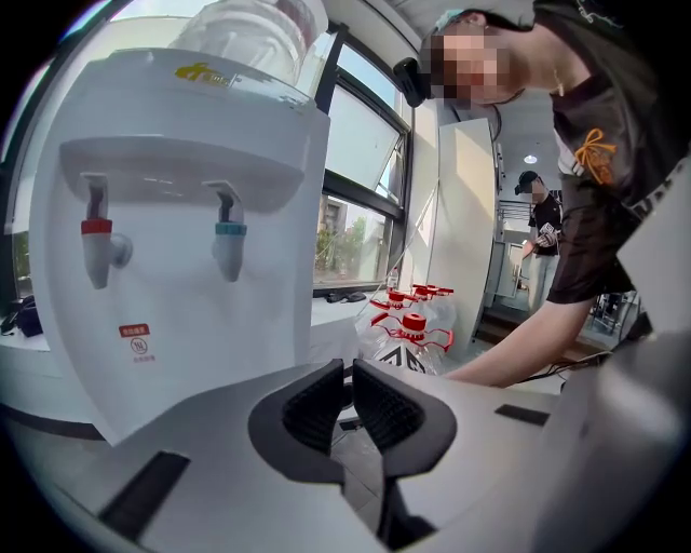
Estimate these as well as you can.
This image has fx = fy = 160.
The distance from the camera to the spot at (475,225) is 928 millimetres.
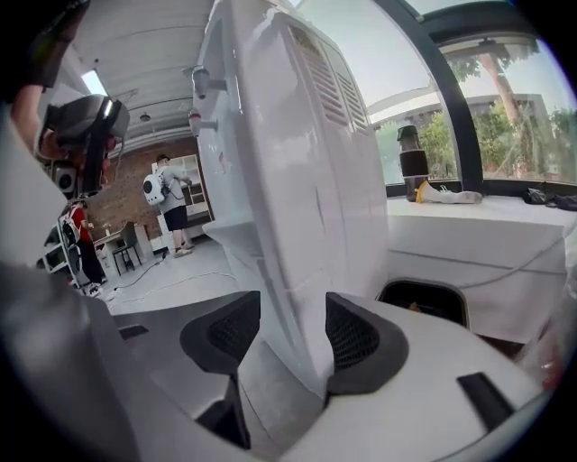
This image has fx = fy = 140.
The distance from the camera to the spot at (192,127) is 198 millimetres.
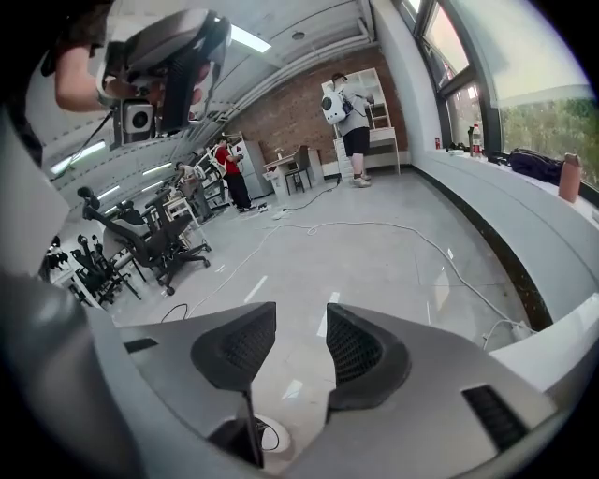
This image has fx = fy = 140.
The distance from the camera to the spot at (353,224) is 1013 millimetres.
